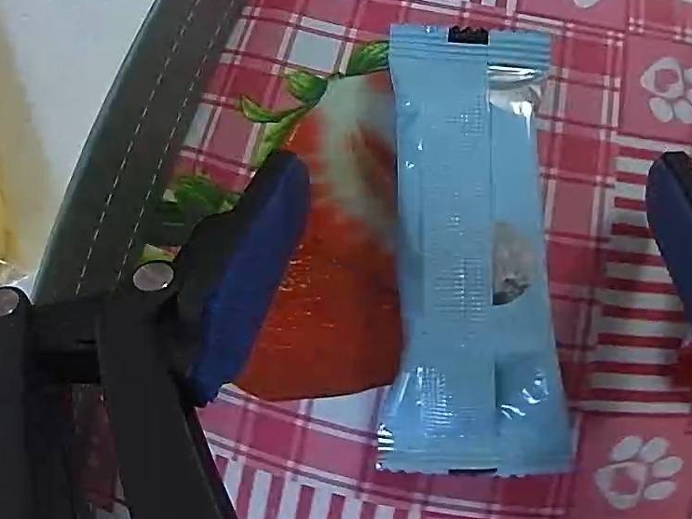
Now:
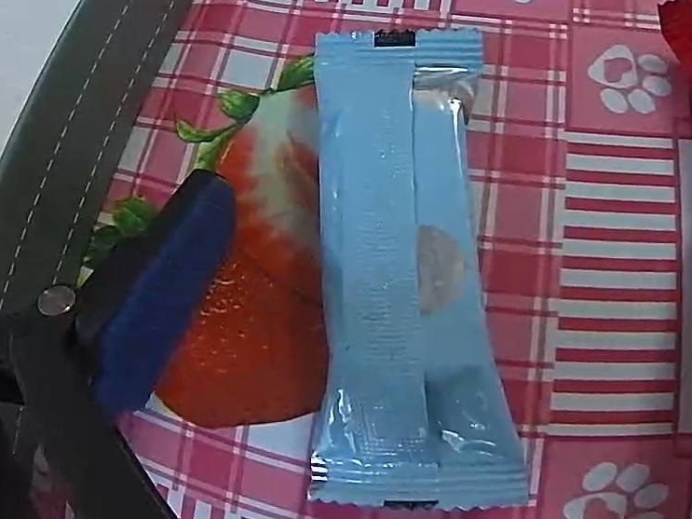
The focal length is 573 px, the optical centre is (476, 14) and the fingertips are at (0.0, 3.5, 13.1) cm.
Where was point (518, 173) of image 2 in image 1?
[574, 171]
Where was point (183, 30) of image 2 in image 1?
[249, 5]
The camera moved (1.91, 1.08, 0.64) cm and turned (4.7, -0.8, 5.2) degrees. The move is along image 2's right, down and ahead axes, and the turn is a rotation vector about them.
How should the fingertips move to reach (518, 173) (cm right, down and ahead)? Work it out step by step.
Same point in image 1: (574, 171)
Lens distortion: small
Corrected for the turn = (574, 171) rotated by (-4.7, 0.8, -5.2) degrees = (601, 213)
Disparity in x = 601 - 518 = 83 px
Pixels from centre = 601 - 476 = 125 px
Depth = (focal length * move right - pixels from centre * move ahead) / disparity = (573 * 1.91 - 125 * 0.64) / 83 = (1094.43 - 80) / 83 = 1014.43 / 83 = 12.2 cm
Right of the camera = (x - centre x) * depth / focal length = (518 - 476) * 12.2 / 573 = 0.9 cm
Down from the camera = (y - centre y) * depth / focal length = (173 - 14) * 12.2 / 573 = 3.4 cm
Offset = (right, down, depth) - fingertips = (0.9, 3.4, 12.2) - (0.0, 3.5, 13.1) = (0.9, -0.1, -0.9) cm
Would the fingertips close on that exact spot? yes
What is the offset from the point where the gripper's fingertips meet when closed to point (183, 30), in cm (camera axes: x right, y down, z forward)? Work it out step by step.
Same point in image 1: (249, 5)
Lens distortion: too large to triangulate
Depth by eye ~ 13.7 cm
Right of the camera ~ -7.7 cm
Down from the camera ~ 0.4 cm
Offset = (right, down, depth) - fingertips = (-7.7, 0.4, 13.7) - (0.0, 3.5, 13.1) = (-7.7, -3.1, 0.6) cm
Would the fingertips close on that exact spot? no
